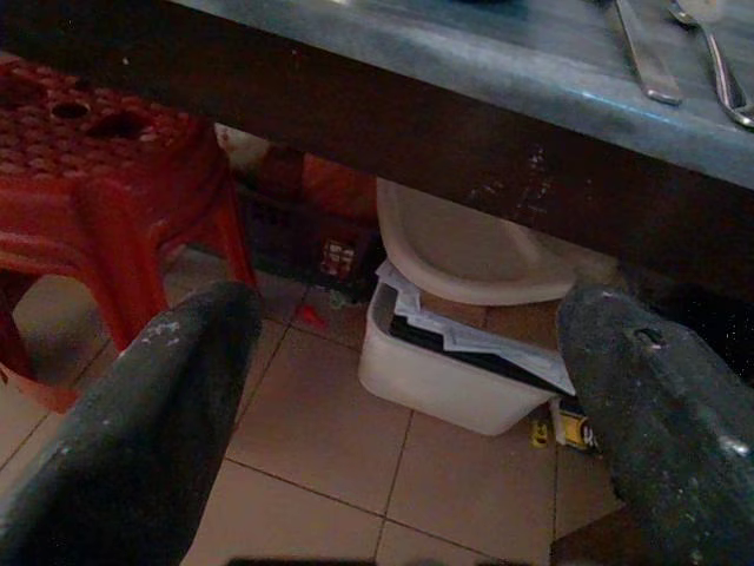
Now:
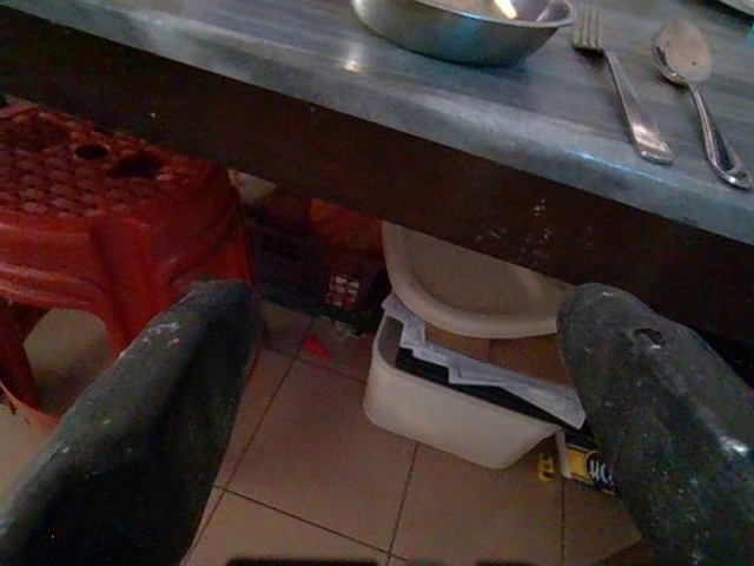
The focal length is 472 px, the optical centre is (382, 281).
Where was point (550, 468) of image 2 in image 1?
[544, 435]
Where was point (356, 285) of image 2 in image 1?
[350, 253]
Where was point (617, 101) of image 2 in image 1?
[623, 40]
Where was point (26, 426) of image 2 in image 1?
[19, 395]
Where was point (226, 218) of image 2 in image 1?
[214, 181]
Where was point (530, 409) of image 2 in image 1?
[526, 376]
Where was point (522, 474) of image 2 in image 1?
[516, 440]
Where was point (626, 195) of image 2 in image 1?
[630, 138]
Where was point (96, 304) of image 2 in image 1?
[80, 270]
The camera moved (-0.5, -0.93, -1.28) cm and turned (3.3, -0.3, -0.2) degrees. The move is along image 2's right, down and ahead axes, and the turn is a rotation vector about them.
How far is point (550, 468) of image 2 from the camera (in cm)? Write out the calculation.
Match in image 1: (544, 435)
Lens distortion: small
Corrected for the turn = (544, 435) rotated by (-3.3, 0.3, 0.2) degrees = (550, 467)
Shift in y = 467 − 468 = -1 px, too small to triangulate
Depth ≈ 86.5 cm
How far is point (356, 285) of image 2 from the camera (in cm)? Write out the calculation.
Match in image 1: (350, 253)
Lens distortion: small
Corrected for the turn = (350, 253) rotated by (-3.3, 0.3, 0.2) degrees = (353, 280)
Shift in y = 280 − 285 = -5 px, too small to triangulate
Depth ≈ 93.7 cm
